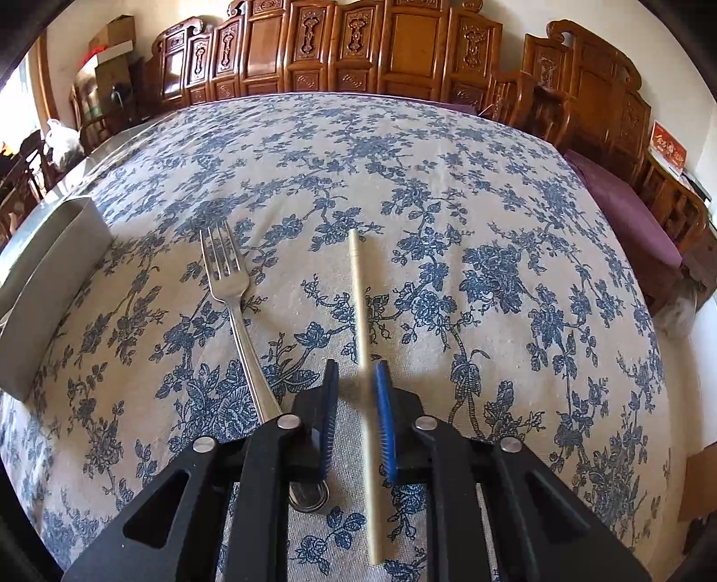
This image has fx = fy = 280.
Point (273, 258) and point (313, 537): which of them is farther from the lens?
point (273, 258)
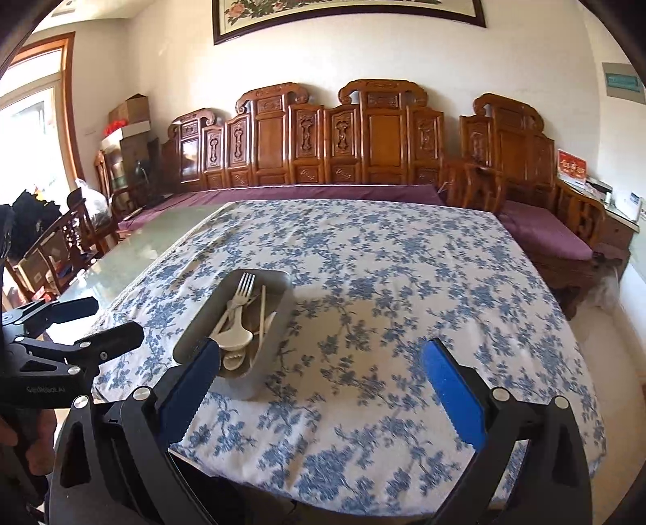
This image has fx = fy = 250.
Point (177, 431) and point (148, 176): which of them is farther from the lens?
point (148, 176)
